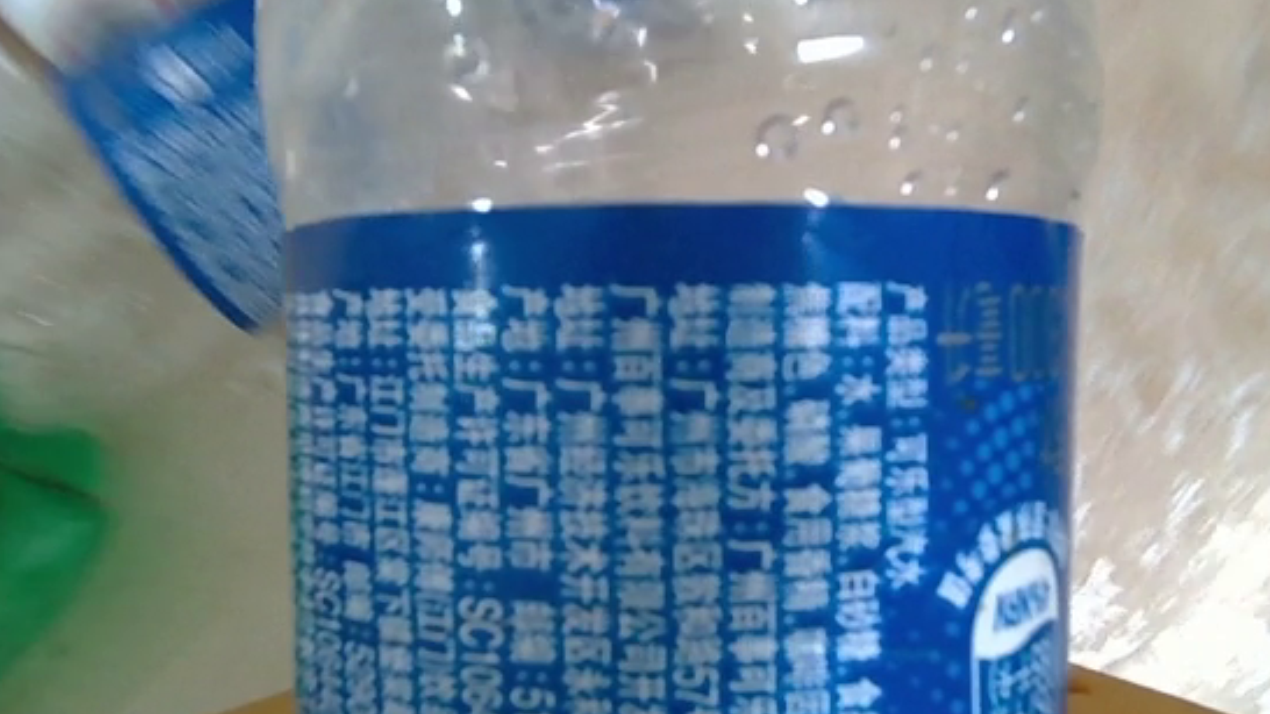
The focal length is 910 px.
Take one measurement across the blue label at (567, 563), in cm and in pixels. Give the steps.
Actual size ≈ 4.8 cm
Endpoints: (296, 563), (1066, 563)
Size in pixels = 1066 − 296 = 770 px
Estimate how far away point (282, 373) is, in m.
0.198
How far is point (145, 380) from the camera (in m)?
0.198
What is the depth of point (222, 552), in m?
0.189
